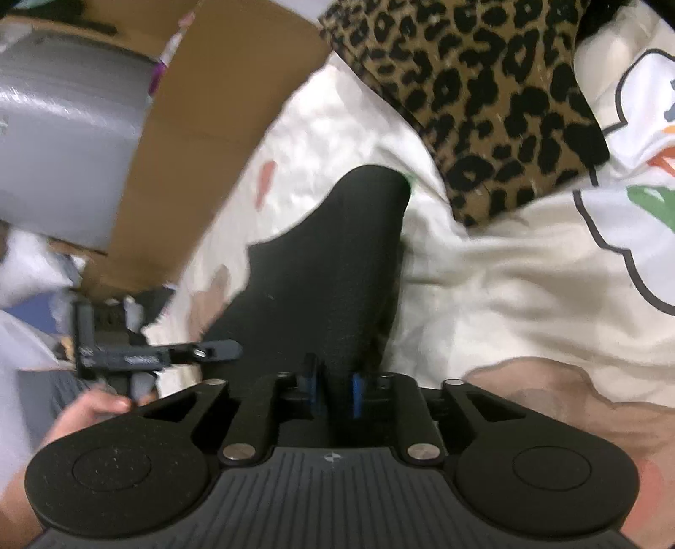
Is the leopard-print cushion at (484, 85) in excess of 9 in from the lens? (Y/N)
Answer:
N.
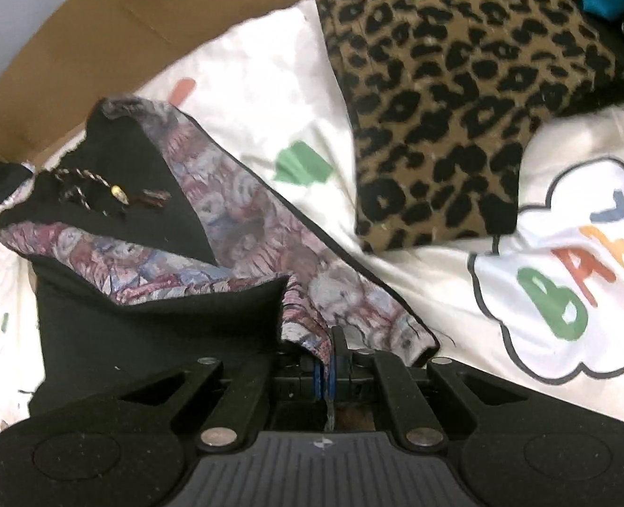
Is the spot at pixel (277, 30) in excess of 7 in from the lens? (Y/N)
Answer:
Y.
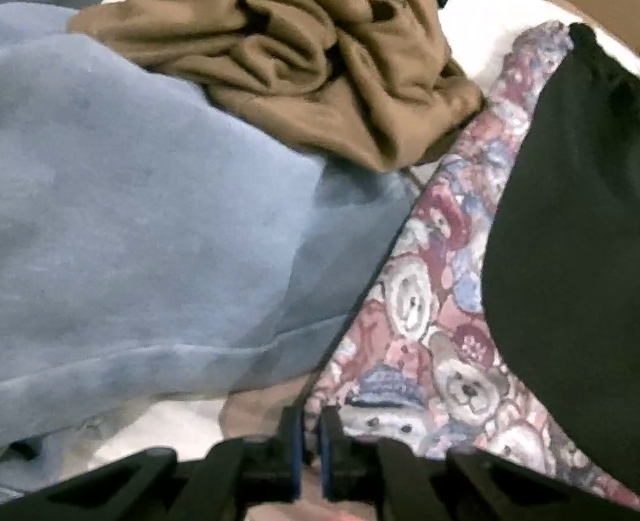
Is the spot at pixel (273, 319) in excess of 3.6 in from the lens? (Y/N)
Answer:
Y.
